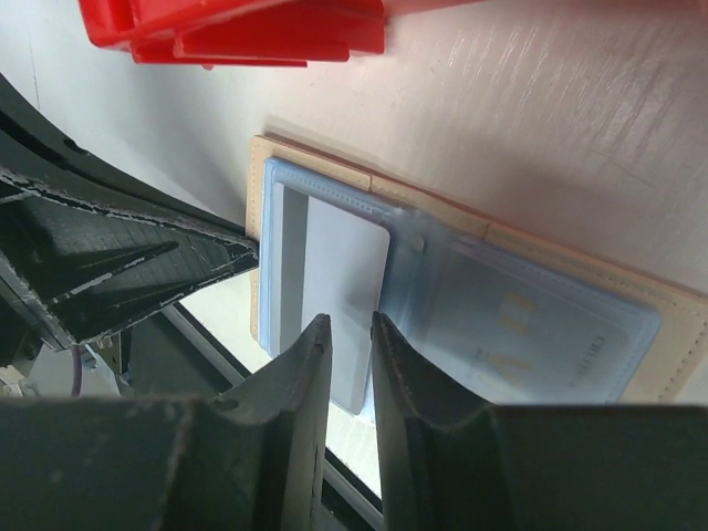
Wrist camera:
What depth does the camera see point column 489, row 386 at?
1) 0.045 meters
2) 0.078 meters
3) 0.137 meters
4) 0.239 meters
3
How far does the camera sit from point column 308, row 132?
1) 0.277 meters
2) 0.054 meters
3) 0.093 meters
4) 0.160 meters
4
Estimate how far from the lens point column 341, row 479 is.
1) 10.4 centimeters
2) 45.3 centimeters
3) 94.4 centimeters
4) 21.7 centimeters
4
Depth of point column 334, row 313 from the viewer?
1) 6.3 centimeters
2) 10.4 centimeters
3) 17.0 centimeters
3
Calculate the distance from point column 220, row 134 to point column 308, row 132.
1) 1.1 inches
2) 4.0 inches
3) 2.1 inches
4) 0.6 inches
3
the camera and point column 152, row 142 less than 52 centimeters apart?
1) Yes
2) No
1
